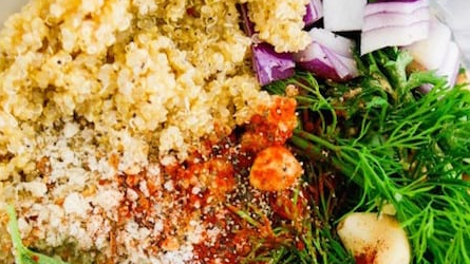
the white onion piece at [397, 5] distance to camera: 15.0 inches
